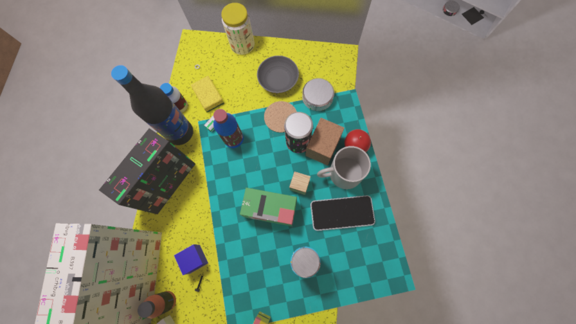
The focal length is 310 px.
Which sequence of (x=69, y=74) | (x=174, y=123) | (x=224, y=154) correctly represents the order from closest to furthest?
(x=174, y=123) → (x=224, y=154) → (x=69, y=74)

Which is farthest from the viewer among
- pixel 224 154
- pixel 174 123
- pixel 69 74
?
pixel 69 74

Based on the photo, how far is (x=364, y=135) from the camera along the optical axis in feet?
2.544

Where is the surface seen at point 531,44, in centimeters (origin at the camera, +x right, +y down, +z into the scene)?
(137.6, -66.2, 177.4)

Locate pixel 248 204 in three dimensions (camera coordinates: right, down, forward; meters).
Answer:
(-0.092, 0.098, 0.731)

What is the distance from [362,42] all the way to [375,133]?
1.837 feet

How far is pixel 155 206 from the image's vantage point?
2.501 ft

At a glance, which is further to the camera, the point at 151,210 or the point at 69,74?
the point at 69,74

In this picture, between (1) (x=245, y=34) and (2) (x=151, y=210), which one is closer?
(2) (x=151, y=210)

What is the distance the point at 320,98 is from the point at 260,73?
0.184 meters

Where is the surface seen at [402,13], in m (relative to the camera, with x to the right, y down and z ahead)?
(0.672, -0.873, 1.853)

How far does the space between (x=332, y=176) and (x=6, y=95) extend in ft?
6.638

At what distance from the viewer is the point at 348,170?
0.809 m

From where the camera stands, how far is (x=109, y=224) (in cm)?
157.4

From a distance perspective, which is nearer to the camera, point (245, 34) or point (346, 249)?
point (346, 249)

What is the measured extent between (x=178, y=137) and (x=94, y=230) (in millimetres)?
331

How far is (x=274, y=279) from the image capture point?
2.456ft

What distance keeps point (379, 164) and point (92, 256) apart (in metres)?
1.359

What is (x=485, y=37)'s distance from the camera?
1.771 m

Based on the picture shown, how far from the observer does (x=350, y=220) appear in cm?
77.2

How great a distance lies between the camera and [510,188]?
5.132 feet

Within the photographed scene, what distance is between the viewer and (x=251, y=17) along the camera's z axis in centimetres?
94.6

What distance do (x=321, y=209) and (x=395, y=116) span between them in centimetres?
109.0
